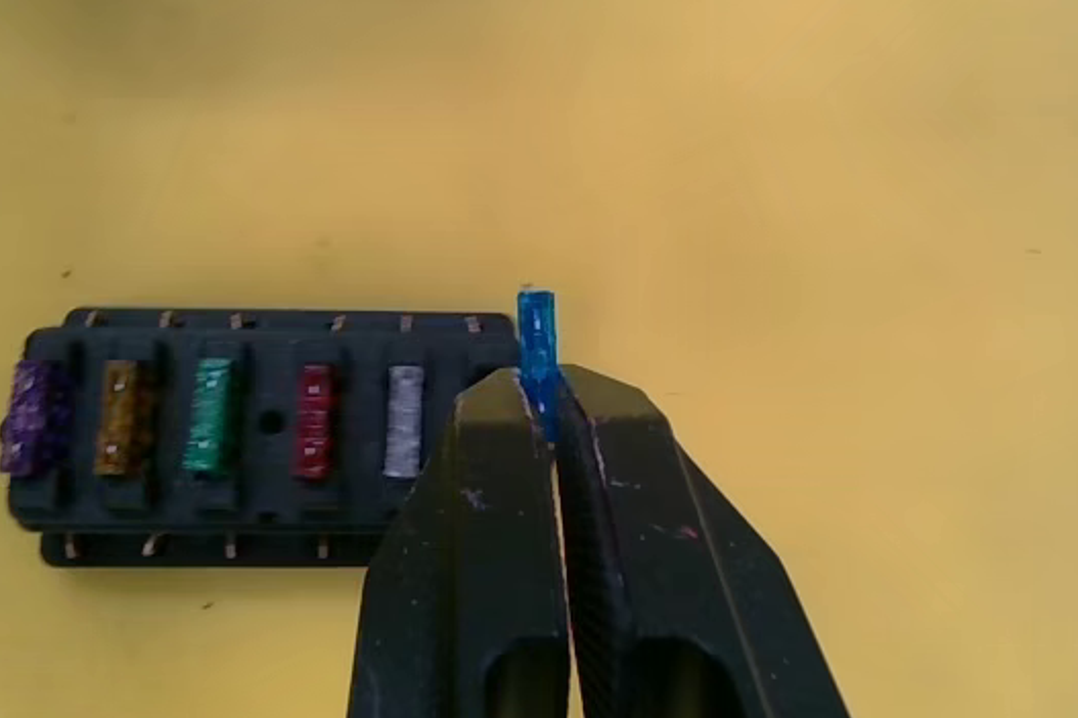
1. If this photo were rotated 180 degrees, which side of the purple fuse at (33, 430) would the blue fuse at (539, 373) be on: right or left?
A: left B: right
A
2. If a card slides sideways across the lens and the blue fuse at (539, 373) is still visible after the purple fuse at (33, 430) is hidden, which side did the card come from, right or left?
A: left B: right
A
